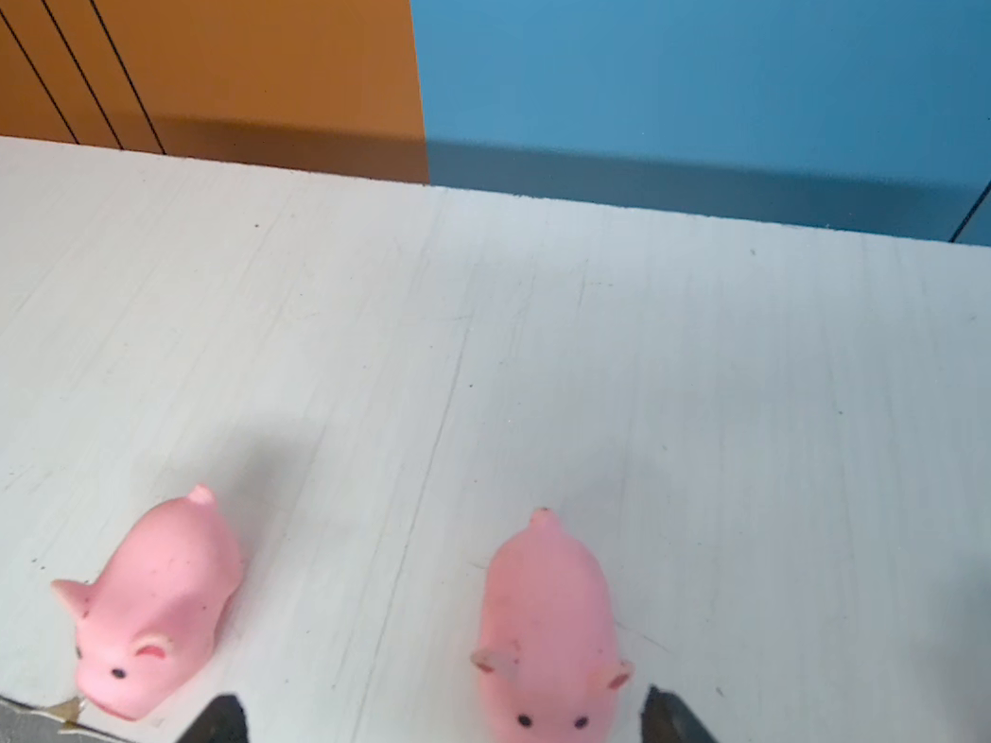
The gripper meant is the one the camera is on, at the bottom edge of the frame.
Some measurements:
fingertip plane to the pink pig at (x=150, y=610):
1.7in
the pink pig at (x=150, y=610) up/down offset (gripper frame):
1.0in down
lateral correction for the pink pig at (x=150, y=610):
Left
